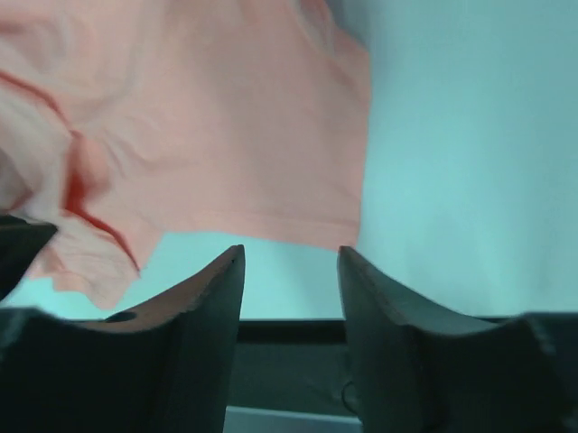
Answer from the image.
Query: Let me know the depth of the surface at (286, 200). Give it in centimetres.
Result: About 28.9 cm.
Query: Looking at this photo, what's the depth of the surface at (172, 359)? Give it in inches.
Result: The depth is 2.5 in.
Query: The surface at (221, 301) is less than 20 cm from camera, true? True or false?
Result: True.
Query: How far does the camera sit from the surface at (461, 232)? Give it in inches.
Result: Roughly 10.6 in.
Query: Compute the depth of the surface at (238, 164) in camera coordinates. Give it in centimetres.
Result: Around 28.5 cm.
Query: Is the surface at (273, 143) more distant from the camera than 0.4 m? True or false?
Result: False.
